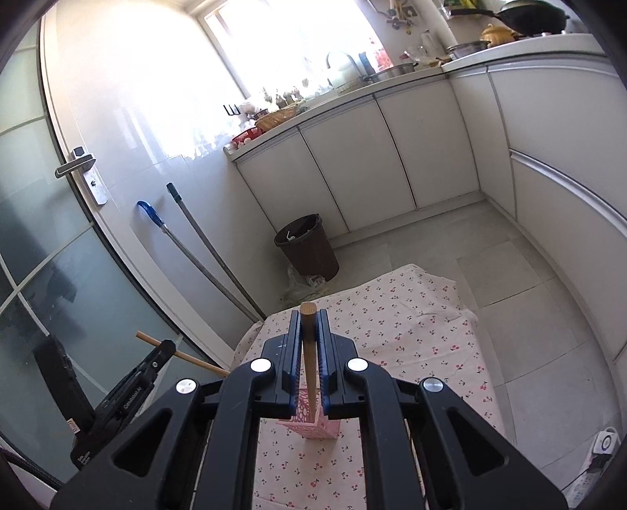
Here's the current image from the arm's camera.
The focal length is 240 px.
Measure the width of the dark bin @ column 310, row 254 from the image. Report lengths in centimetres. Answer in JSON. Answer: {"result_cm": 21.6}
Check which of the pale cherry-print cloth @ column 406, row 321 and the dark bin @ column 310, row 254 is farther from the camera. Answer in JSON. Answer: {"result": "dark bin"}
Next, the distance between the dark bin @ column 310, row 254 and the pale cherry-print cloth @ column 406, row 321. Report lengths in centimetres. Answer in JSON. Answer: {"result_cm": 69.0}
